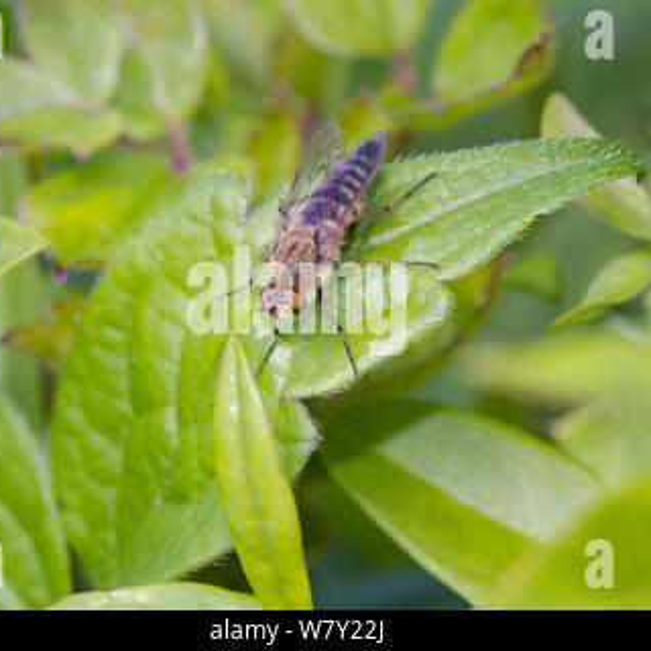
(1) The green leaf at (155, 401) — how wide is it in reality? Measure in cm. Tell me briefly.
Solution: The green leaf at (155, 401): about 1.0cm.
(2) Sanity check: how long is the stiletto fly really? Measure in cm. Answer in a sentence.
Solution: I'd say 1.3cm.
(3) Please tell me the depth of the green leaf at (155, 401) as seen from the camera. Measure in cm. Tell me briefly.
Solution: About 5.9cm from the camera.
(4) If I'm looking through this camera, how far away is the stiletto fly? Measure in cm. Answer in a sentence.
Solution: That's 6.8cm.
